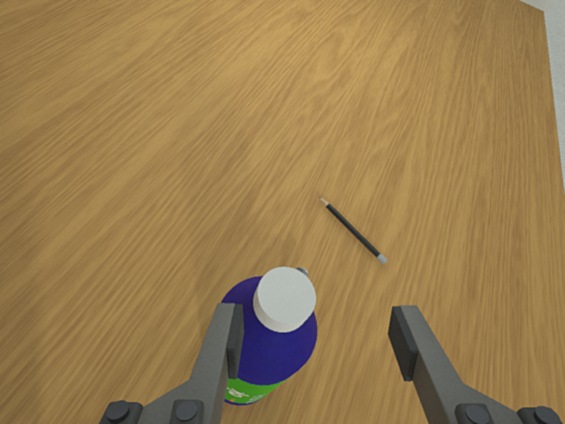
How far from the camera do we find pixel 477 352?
36.6cm

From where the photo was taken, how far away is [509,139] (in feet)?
1.98

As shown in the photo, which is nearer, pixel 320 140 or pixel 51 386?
pixel 51 386

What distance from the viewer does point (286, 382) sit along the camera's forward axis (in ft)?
1.01

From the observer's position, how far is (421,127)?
56.1 cm

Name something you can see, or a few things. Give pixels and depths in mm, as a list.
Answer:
- pencil (355, 231): 407 mm
- bottle (270, 331): 187 mm

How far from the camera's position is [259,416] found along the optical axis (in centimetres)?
28.9

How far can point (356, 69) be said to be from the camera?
0.61m

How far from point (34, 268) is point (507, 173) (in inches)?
24.04

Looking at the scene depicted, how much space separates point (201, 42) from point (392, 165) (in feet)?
1.11

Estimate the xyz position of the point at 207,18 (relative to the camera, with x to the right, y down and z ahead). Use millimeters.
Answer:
(-123, -315, 590)

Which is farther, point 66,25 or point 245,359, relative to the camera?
point 66,25

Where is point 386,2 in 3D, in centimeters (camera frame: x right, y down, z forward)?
(22.7, -46.0, 79.3)

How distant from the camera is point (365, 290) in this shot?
0.38 meters

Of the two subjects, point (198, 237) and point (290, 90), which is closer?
point (198, 237)

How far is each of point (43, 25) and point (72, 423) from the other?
49.5cm

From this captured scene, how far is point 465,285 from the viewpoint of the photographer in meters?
0.41

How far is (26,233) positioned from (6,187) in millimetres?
58
